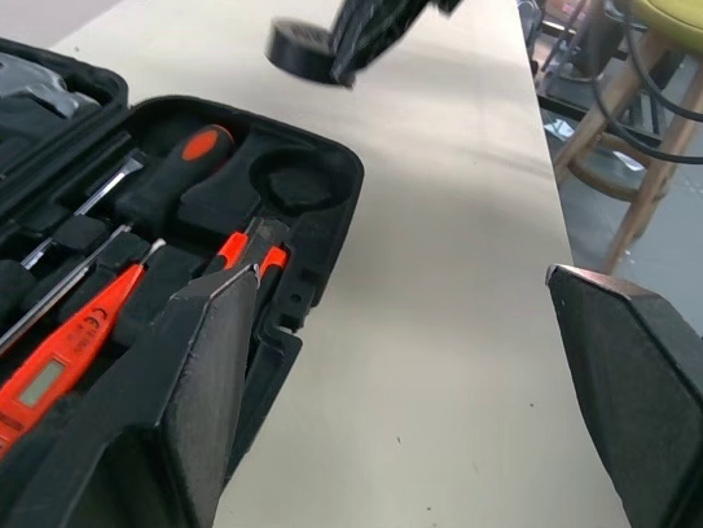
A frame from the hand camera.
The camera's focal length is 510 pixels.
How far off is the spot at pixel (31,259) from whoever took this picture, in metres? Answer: 0.210 m
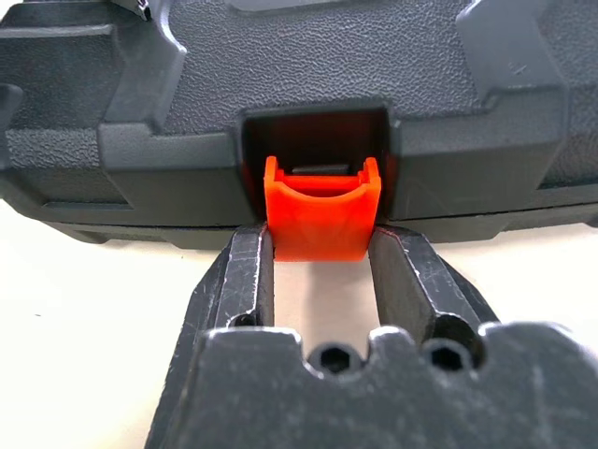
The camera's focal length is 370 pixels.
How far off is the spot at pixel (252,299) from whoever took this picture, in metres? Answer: 0.065 m
